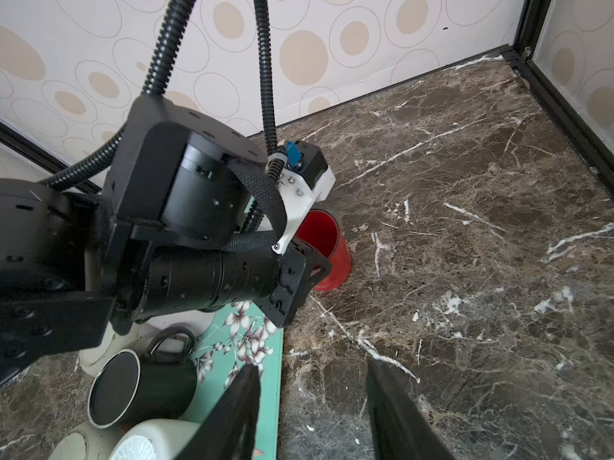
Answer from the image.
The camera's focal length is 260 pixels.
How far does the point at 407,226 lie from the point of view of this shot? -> 38.8 cm
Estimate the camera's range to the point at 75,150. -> 74.1 cm
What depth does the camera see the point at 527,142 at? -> 38.0 cm
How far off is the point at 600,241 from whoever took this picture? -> 29.1 cm
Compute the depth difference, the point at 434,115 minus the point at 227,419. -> 40.4 cm
